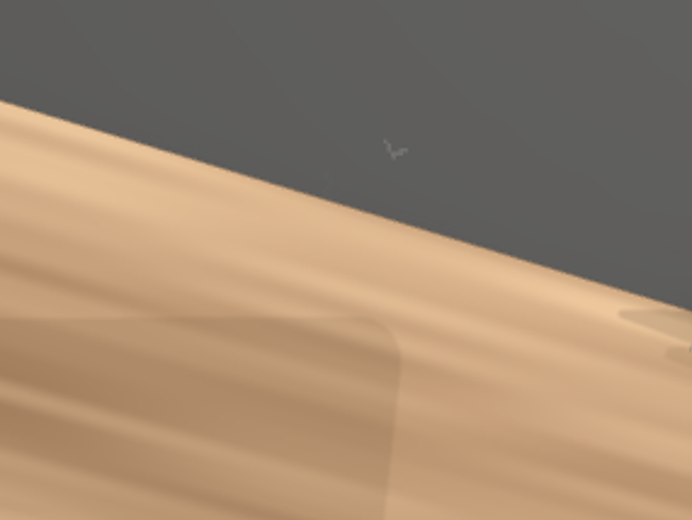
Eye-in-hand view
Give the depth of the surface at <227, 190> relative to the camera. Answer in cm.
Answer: 14 cm
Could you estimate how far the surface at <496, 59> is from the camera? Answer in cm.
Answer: 13 cm
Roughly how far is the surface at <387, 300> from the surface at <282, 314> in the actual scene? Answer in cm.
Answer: 1 cm
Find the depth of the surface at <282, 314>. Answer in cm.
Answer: 14 cm
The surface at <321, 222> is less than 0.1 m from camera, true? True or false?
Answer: false
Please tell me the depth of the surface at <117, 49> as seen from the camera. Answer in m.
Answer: 0.13 m
